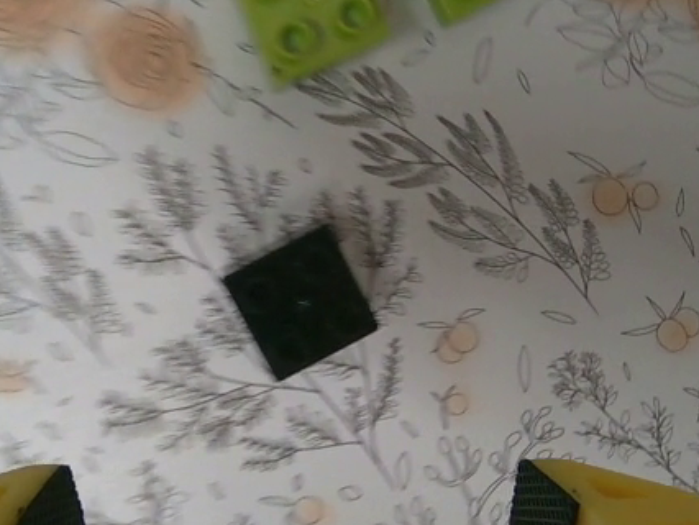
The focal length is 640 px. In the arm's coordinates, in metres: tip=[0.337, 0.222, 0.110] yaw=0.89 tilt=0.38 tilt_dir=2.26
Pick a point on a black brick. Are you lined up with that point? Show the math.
Black brick: pixel (299, 301)
Spot straight below the gripper: (270, 369)
Error right in the picture ≈ 0.008 m
Error up in the picture ≈ 0.018 m
Picture right, in the arm's axes = (cos(yaw), sin(yaw)) = (cos(0.89), sin(0.89)) = (0.629, 0.777)
Picture up, in the arm's axes = (-sin(yaw), cos(yaw)) = (-0.777, 0.629)
Move = error right × picture right + error up × picture up = 0.008 × (0.629, 0.777) + 0.018 × (-0.777, 0.629) = (-0.009, 0.018) m
Goal = tip + move = (0.337, 0.222) + (-0.009, 0.018) = (0.328, 0.240) m
Distance to move = √((-0.009)² + 0.018²) = 0.02012 m
Lined up (within 0.02 m)? 0.02012 ≥ 0.02, so no
